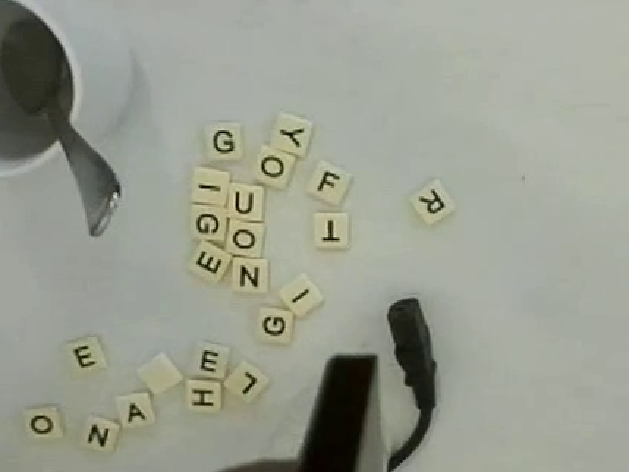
Along the camera's viewing axis, the black plug seen at (x=409, y=343) is 22.4 inches out.
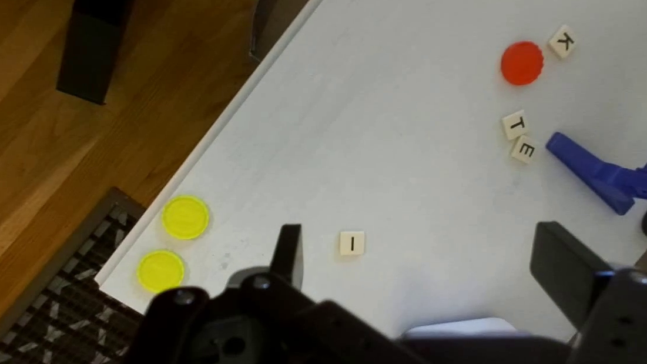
Along the camera's viewing axis, the white tabletop seen at (x=371, y=117) is 12.4 inches out.
